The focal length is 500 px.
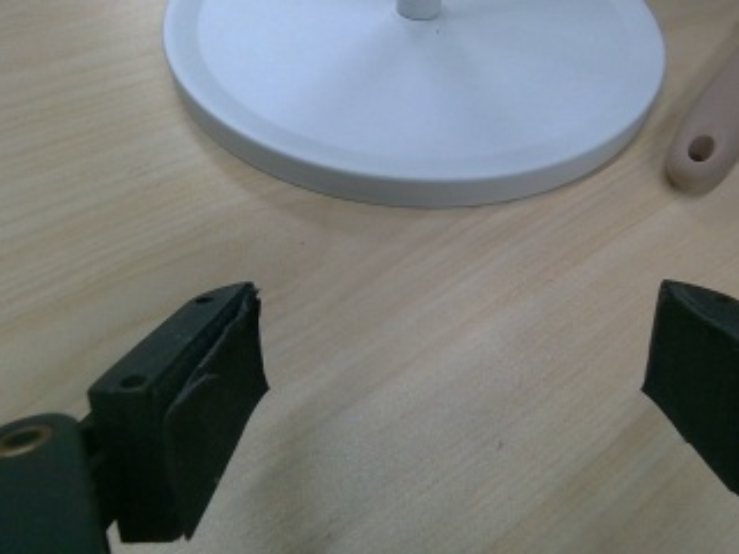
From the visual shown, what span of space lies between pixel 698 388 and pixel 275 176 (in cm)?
13.9

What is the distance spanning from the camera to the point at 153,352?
7.3 centimetres

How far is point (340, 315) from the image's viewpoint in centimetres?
14.5

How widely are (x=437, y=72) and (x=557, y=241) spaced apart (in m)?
0.082

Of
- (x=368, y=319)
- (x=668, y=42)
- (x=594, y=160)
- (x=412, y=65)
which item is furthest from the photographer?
(x=668, y=42)

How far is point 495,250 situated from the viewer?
0.157 meters

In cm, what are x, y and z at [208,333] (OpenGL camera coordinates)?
(-2.5, -0.9, -8.1)

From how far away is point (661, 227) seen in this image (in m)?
0.162

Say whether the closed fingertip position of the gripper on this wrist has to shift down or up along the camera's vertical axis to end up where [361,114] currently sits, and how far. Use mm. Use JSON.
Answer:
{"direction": "up", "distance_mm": 65}

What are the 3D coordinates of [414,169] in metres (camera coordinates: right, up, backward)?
(0.015, 0.035, -0.161)

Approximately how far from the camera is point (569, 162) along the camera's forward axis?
166mm

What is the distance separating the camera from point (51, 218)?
0.167m

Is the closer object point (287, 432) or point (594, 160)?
point (287, 432)

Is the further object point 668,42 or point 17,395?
point 668,42

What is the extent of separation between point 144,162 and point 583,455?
6.59 inches

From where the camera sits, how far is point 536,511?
0.378ft

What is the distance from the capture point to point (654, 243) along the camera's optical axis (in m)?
0.158

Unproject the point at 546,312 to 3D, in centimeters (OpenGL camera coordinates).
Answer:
(5.2, -1.1, -14.4)

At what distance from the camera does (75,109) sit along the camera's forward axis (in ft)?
0.644

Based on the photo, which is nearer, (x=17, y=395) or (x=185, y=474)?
(x=185, y=474)

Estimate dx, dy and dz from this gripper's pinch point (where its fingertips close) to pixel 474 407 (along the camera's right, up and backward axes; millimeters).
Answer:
(10, -27, -17)

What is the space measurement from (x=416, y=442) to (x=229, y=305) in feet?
0.207

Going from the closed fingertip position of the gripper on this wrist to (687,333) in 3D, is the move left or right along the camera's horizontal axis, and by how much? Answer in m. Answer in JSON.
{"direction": "right", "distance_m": 0.036}

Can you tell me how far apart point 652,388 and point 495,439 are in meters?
0.044

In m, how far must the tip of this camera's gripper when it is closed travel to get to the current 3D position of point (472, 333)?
0.032

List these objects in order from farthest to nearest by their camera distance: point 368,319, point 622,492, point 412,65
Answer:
point 412,65 → point 368,319 → point 622,492

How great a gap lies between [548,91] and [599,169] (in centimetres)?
3.6
